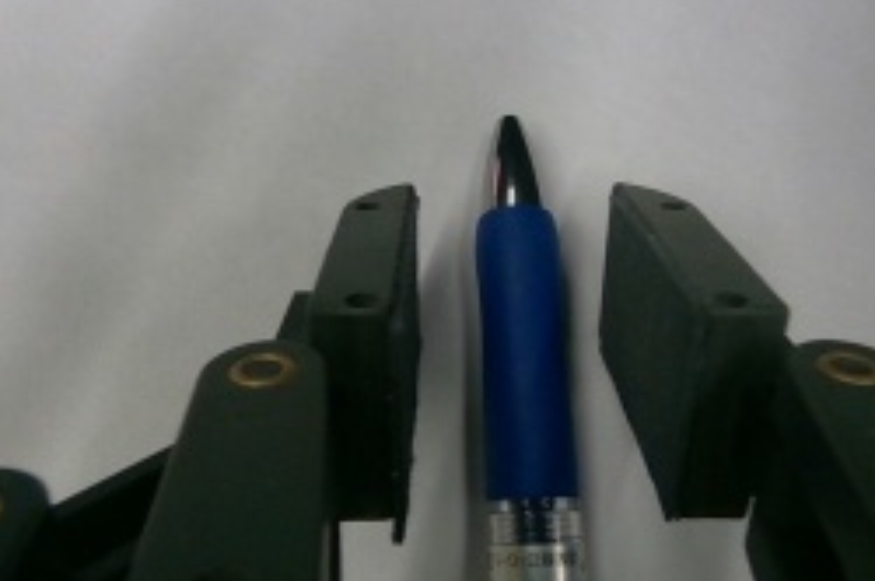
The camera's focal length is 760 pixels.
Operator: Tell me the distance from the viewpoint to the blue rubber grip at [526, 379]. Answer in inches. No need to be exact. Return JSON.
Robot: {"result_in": 4}
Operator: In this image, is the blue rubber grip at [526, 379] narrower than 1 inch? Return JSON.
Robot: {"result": true}
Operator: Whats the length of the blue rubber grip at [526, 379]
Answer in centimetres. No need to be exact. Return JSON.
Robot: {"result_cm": 4}
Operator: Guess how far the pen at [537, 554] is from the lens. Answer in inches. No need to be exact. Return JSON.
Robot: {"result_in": 4}
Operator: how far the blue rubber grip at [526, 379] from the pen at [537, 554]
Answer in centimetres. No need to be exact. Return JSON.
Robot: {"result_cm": 2}
